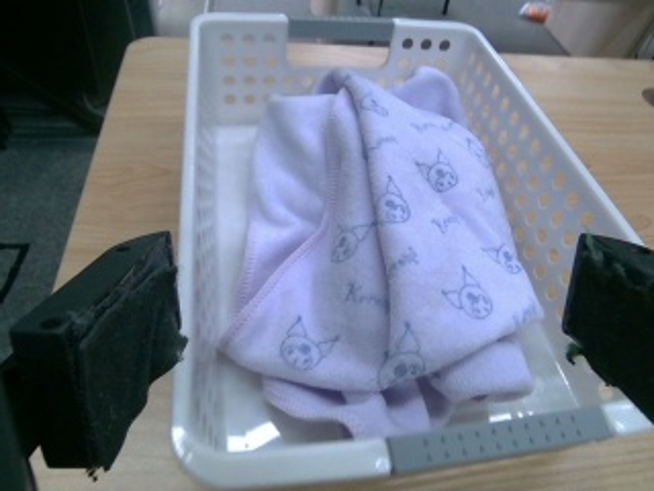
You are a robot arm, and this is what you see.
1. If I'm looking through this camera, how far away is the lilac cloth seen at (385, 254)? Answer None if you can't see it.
about 209 millimeters
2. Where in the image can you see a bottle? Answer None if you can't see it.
None
